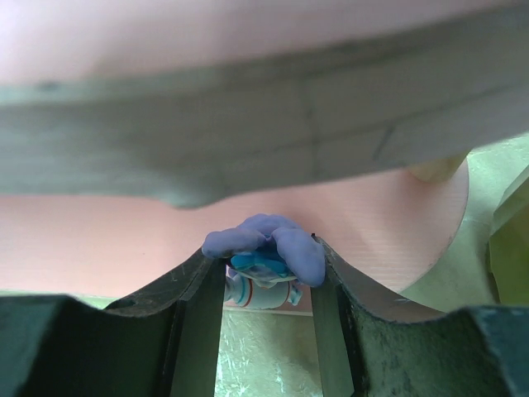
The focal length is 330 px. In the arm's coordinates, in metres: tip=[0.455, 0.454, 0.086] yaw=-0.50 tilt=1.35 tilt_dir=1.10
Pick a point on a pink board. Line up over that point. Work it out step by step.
Pink board: pixel (390, 222)
Where the gripper would land: (268, 242)
Error right in the picture: about 0.063 m
Error up in the picture: about 0.021 m
Picture right, in the arm's axes = (cos(yaw), sin(yaw)) = (cos(-0.50), sin(-0.50)) = (0.878, -0.479)
Picture up, in the arm's axes = (-sin(yaw), cos(yaw)) = (0.479, 0.878)
Move = error right * picture right + error up * picture up = 0.063 * (0.878, -0.479) + 0.021 * (0.479, 0.878) = (0.065, -0.012) m
New position = tip + move = (0.455, 0.454) + (0.065, -0.012) = (0.520, 0.442) m
Distance to move = sqrt(0.065^2 + (-0.012)^2) = 0.066 m
Lined up before the move (within 0.02 m)? 0.066 >= 0.02, so no
